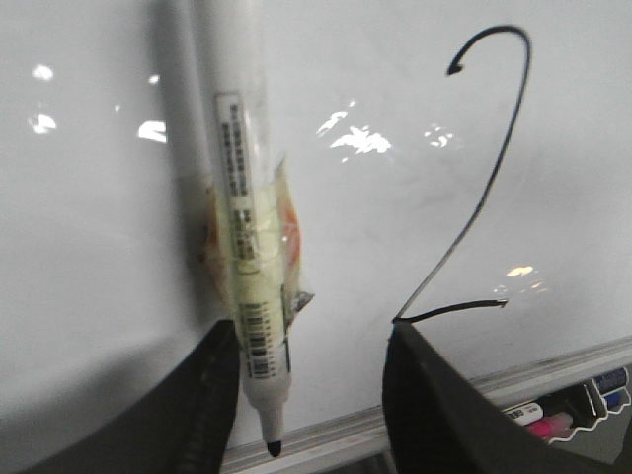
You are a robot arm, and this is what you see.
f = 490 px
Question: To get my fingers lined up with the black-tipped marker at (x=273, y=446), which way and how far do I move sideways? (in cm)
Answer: left: 1.4 cm

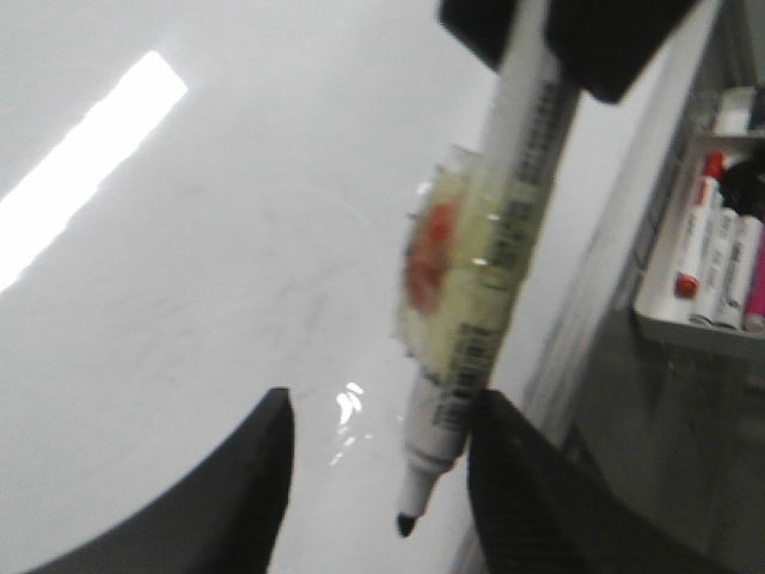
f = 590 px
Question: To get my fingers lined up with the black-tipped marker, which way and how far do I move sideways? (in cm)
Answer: right: 0.6 cm

